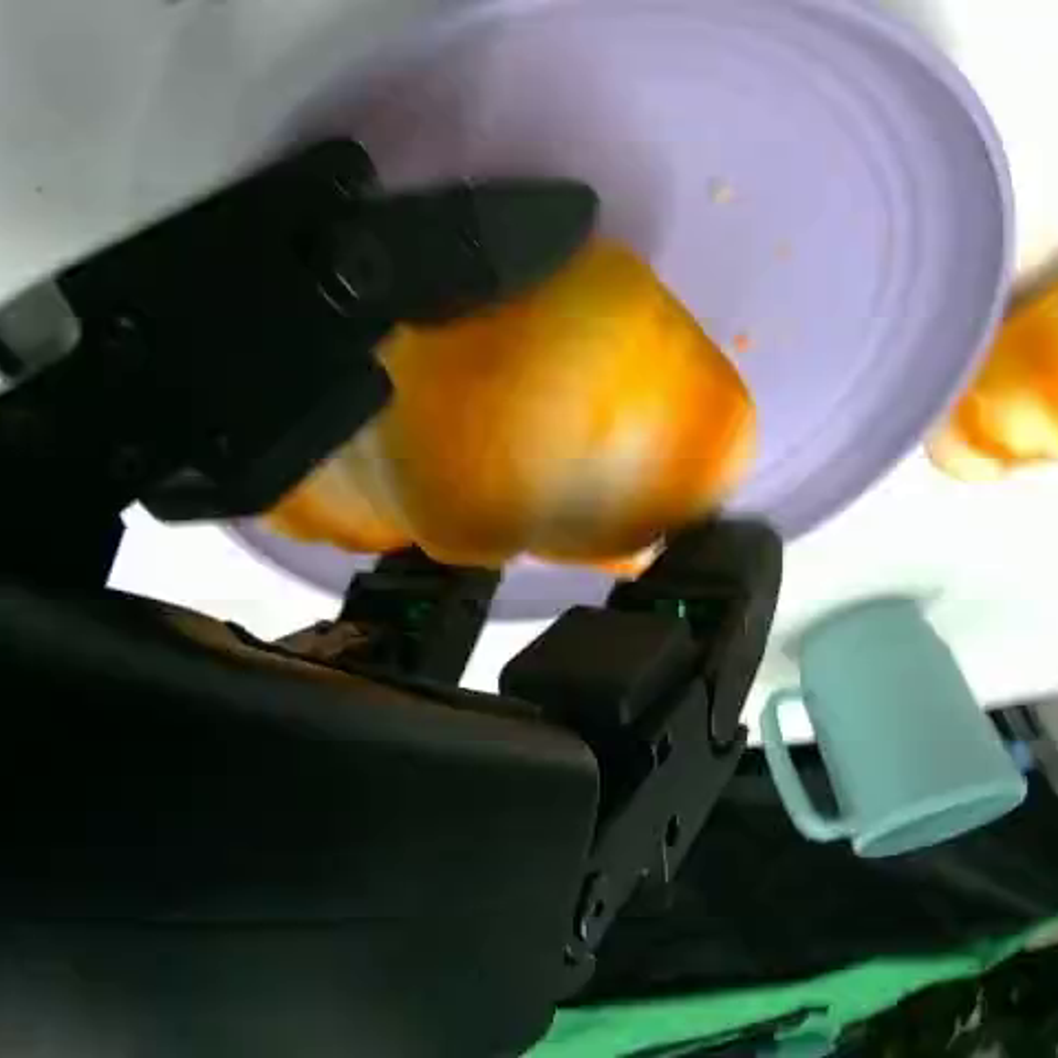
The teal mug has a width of 9.6 cm.
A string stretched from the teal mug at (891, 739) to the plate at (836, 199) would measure 24.2 cm.
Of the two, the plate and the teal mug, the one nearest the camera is the plate.
